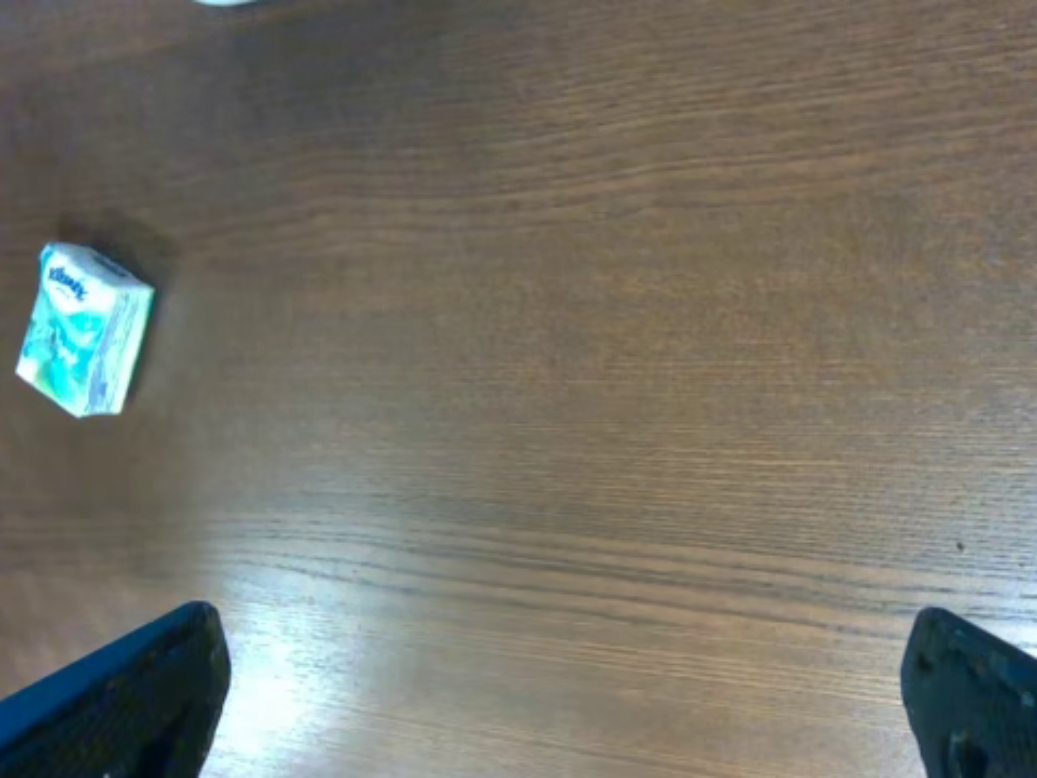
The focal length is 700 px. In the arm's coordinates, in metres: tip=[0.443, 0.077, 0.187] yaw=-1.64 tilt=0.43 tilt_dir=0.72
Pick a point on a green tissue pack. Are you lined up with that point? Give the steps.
Green tissue pack: pixel (81, 346)
Spot straight below the gripper: (718, 416)
Gap right in the picture ≈ -0.307 m
Gap up in the picture ≈ 0.022 m
Picture right, in the arm's axes = (cos(yaw), sin(yaw)) = (cos(-1.64), sin(-1.64)) = (-0.069, -0.998)
Picture up, in the arm's axes = (-sin(yaw), cos(yaw)) = (0.998, -0.069)
Move = gap right × picture right + gap up × picture up = -0.307 × (-0.069, -0.998) + 0.022 × (0.998, -0.069) = (0.043, 0.305) m
New position = tip + move = (0.443, 0.077) + (0.043, 0.305) = (0.486, 0.382) m
Distance to move = √(0.043² + 0.305²) = 0.308 m
Lined up (within 0.02 m)? 0.308 ≥ 0.02, so no
